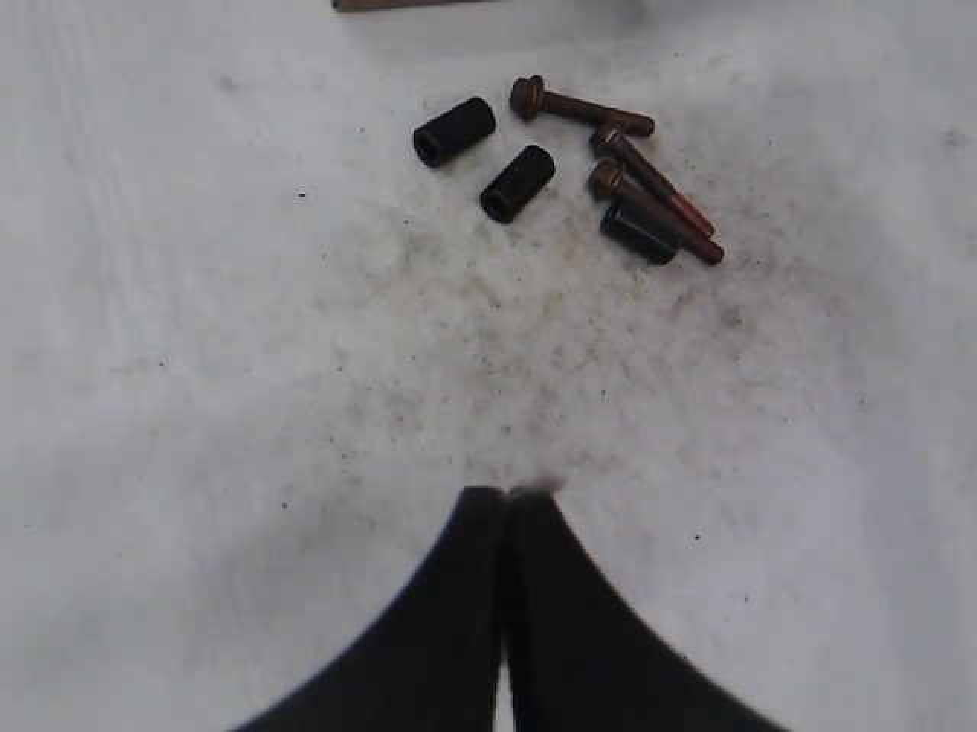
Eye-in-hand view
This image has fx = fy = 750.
What's the minimum gripper opening that fits around the short black cylindrical sleeve at pixel 455,133? (in m)
0.018 metres
What's the overall length of the short black cylindrical sleeve at pixel 455,133? (in m)
0.038 metres
Ranking the white bench at pixel 185,383 and the short black cylindrical sleeve at pixel 455,133 by distance from the camera, which comes out farther?
The short black cylindrical sleeve
